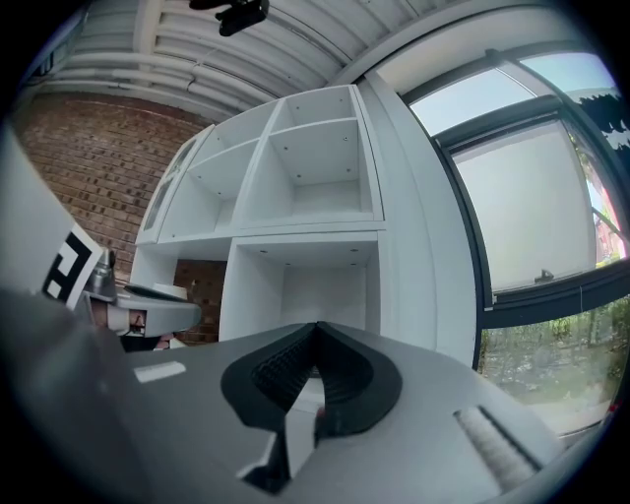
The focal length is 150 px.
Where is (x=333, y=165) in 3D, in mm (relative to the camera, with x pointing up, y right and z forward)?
(283, 56, 464)

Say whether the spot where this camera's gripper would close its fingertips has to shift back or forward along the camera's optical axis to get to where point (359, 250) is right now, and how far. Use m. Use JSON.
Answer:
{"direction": "forward", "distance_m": 0.154}

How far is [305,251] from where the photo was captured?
28.4 centimetres

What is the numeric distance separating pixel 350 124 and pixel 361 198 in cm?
21.9

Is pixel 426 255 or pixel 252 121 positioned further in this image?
pixel 252 121

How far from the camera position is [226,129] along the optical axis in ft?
1.843

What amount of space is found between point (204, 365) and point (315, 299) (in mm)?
399

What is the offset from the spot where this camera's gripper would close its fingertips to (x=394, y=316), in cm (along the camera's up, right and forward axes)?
(-3.6, 11.0, 6.8)

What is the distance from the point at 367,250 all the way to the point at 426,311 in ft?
0.771

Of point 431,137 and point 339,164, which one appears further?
point 431,137

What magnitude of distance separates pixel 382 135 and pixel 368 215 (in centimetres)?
56.4

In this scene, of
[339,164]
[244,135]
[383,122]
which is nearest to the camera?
[339,164]

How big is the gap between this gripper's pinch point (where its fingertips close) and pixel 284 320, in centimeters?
37.1

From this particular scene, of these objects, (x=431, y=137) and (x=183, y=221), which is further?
(x=431, y=137)

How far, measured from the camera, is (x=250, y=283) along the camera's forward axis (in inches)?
11.80

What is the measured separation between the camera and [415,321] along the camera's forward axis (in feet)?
1.004

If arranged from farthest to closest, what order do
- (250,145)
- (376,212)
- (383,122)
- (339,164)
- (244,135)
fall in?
(244,135) > (383,122) > (339,164) > (250,145) > (376,212)

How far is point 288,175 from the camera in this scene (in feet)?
1.672

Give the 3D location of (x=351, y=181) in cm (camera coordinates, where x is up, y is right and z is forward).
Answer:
(25.4, 13.3, 52.3)

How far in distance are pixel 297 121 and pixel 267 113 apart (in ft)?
0.474

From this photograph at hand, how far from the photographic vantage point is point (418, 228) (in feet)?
1.187

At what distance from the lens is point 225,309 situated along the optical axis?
0.231 m

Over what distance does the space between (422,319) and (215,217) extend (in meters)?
0.887

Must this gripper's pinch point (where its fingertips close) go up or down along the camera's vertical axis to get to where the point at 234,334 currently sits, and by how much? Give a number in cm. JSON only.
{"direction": "down", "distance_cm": 11.0}

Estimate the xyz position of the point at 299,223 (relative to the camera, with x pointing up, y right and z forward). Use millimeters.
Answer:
(42, -28, 246)

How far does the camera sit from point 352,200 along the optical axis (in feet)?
1.641

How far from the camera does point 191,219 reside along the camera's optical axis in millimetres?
510
